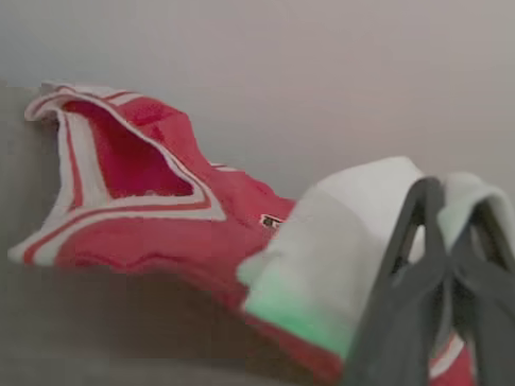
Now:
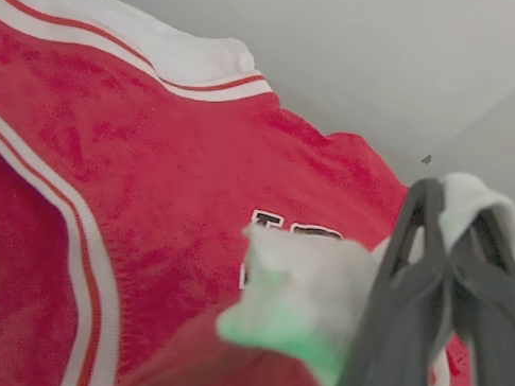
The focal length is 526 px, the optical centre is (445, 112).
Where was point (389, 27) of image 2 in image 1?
[476, 167]
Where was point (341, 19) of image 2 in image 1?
[429, 162]
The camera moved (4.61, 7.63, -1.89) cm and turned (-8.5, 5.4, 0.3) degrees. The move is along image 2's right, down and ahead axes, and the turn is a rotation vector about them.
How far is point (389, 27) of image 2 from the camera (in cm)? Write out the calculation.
Match in image 1: (476, 167)
Lens distortion: small
With the camera's turn undone = (476, 167) rotated by (8.5, -5.4, -0.3) degrees = (426, 89)
Parallax in y = 89 - 27 = 62 px
Pixels from centre = 89 - 112 = -23 px
Depth = (focal length × move down - pixels from centre × move ahead) / parallax = (526 × 7.63 - (-23) × (-1.89)) / 62 = (4013.38 - 43.47) / 62 = 3969.91 / 62 = 64.0 cm
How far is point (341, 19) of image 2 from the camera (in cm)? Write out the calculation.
Match in image 1: (429, 162)
Lens distortion: small
With the camera's turn undone = (429, 162) rotated by (8.5, -5.4, -0.3) degrees = (379, 84)
Parallax in y = 84 - 19 = 65 px
Pixels from centre = 84 - 112 = -28 px
Depth = (focal length × move down - pixels from centre × move ahead) / parallax = (526 × 7.63 - (-28) × (-1.89)) / 65 = (4013.38 - 52.92) / 65 = 3960.46 / 65 = 60.9 cm
